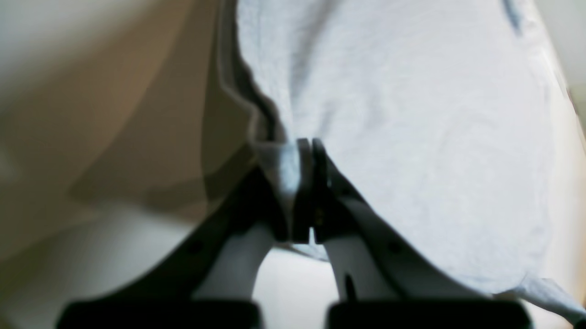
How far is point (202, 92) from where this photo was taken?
13.9 centimetres

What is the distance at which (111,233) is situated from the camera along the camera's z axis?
117 millimetres

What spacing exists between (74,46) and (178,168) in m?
0.07

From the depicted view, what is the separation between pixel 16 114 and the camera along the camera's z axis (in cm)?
10.2

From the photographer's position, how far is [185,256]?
61mm

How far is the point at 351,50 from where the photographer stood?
0.19 meters

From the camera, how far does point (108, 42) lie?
118mm

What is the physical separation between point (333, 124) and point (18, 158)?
164 mm

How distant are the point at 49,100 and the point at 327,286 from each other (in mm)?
191

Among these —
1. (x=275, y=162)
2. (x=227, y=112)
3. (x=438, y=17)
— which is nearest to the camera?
(x=275, y=162)

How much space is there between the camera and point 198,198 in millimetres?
136

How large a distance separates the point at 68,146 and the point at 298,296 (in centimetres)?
15.5

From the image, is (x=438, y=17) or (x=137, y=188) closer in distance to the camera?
(x=137, y=188)

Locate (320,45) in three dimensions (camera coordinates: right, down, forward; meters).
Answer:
(0.016, -0.086, 0.176)

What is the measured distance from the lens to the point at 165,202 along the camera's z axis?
12.8 cm

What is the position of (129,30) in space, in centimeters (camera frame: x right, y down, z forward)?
(-8.4, -6.8, 12.3)

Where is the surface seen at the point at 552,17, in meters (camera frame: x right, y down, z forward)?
(0.554, -0.326, 0.526)

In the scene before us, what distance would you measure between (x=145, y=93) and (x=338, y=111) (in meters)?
0.12

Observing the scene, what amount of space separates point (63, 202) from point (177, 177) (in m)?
0.05

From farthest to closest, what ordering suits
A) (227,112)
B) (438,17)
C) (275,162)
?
1. (438,17)
2. (227,112)
3. (275,162)

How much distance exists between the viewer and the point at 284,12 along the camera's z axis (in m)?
0.16

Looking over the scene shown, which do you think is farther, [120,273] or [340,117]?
[340,117]

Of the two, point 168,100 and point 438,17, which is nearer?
point 168,100
